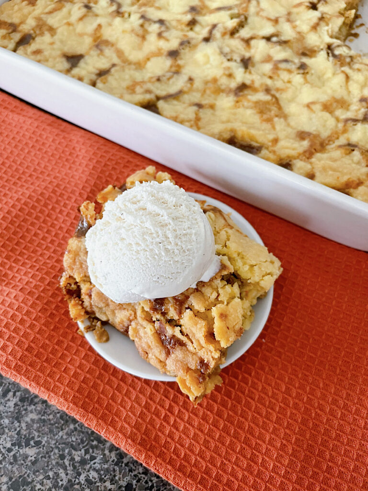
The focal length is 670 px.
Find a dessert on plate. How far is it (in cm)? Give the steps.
Position in the image: (166, 276)
Opposite edges: (86, 202), (233, 341)
Size in pixels = √((233 - 86)² + (341 - 202)²) = 202 px
Physical size ≈ 10.6 cm
Distance = focal length × physical size / size in pixels = 670 × 10.6 / 202 = 35.2 cm
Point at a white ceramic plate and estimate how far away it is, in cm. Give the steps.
Position in the image: (128, 350)
Opposite edges: (118, 368), (262, 244)
Size in pixels = √((262 - 118)² + (368 - 244)²) = 190 px
Physical size ≈ 10.3 cm
Distance = focal length × physical size / size in pixels = 670 × 10.3 / 190 = 36.3 cm
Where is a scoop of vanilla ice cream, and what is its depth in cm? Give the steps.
Position in the image: (150, 244)
Opposite edges: (88, 268), (208, 223)
Size in pixels = √((208 - 88)² + (268 - 223)²) = 128 px
Physical size ≈ 6.5 cm
Distance = focal length × physical size / size in pixels = 670 × 6.5 / 128 = 34.0 cm
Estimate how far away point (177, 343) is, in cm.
34.9
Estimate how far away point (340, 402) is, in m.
0.366
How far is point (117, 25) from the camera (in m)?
0.441
